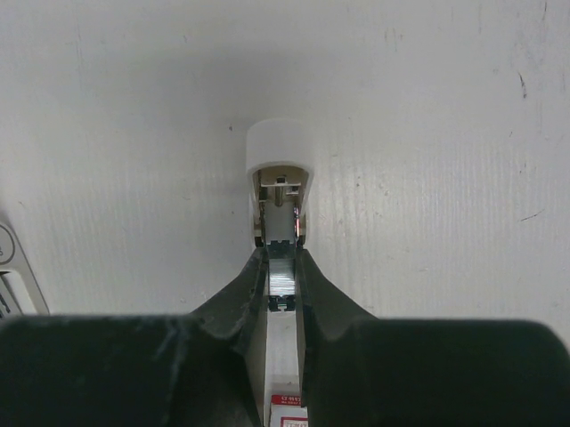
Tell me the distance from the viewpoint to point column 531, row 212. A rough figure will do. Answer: 19 centimetres
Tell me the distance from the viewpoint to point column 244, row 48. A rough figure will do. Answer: 17 centimetres
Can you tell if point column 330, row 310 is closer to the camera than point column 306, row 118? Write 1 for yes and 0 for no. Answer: 1
